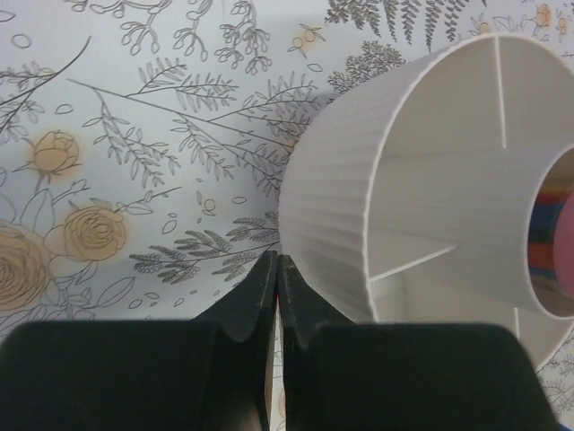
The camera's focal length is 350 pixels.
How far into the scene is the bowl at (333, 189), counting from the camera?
In this image, the depth of the bowl at (333, 189) is roughly 128 mm.
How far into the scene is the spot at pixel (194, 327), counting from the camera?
In this image, the depth of the spot at pixel (194, 327) is roughly 34 mm.
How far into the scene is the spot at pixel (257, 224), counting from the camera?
In this image, the depth of the spot at pixel (257, 224) is roughly 200 mm.
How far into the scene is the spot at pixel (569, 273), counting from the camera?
In this image, the depth of the spot at pixel (569, 273) is roughly 134 mm.
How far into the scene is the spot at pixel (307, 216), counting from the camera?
In this image, the depth of the spot at pixel (307, 216) is roughly 141 mm.
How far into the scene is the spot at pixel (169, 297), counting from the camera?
In this image, the depth of the spot at pixel (169, 297) is roughly 184 mm.
